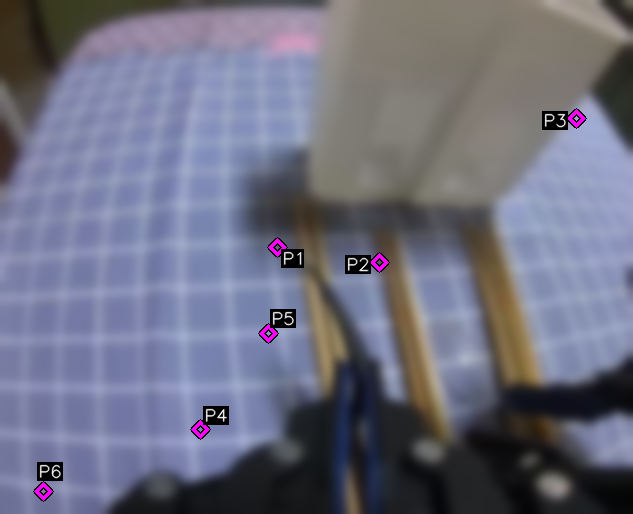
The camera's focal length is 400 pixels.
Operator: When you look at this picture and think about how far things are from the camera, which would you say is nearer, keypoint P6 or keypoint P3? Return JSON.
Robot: {"result": "keypoint P6"}
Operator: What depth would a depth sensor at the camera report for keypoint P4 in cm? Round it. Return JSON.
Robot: {"result_cm": 18}
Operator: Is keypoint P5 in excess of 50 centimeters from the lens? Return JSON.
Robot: {"result": false}
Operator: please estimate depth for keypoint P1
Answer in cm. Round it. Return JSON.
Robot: {"result_cm": 23}
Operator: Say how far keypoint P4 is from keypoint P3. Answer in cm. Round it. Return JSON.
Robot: {"result_cm": 45}
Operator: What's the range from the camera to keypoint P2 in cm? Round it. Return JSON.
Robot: {"result_cm": 23}
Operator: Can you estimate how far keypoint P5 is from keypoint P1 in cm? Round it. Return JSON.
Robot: {"result_cm": 5}
